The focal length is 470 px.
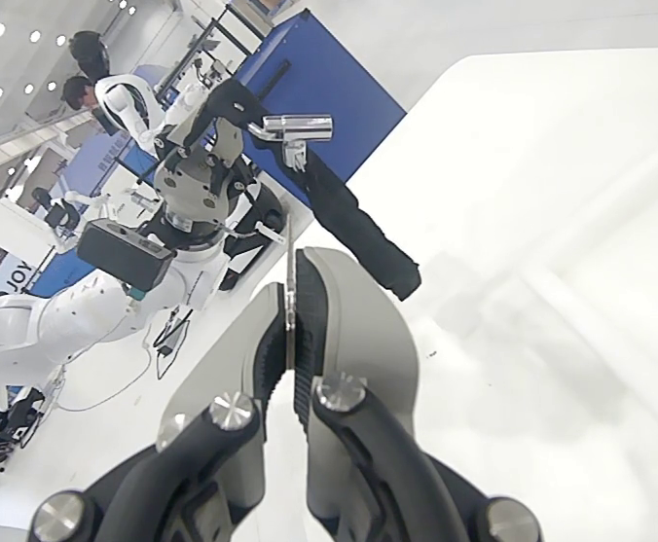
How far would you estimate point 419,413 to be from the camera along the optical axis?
43.7 cm

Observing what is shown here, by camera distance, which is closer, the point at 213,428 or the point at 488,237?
the point at 213,428

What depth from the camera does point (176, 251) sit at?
0.45m

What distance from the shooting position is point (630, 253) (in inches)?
14.69

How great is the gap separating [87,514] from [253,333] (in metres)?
0.05

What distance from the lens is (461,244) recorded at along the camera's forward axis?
1.788 feet

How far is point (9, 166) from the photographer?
17.845ft

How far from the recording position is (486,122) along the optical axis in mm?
652

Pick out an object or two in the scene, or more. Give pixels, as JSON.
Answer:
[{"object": "lock", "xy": [300, 126]}, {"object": "key", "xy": [291, 297]}]

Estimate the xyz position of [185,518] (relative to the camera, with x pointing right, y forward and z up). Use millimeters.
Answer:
(-23, 73, -40)

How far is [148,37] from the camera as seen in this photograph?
597.2cm

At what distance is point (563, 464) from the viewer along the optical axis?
1.077 feet

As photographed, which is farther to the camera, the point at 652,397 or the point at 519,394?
the point at 519,394

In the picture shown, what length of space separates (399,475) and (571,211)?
0.45m

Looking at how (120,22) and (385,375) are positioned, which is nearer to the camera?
(385,375)

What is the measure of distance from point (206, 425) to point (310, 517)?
39.2 centimetres

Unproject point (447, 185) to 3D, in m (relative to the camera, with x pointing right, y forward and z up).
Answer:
(0.161, 0.639, 0.115)

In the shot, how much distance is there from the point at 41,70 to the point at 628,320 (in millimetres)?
7110
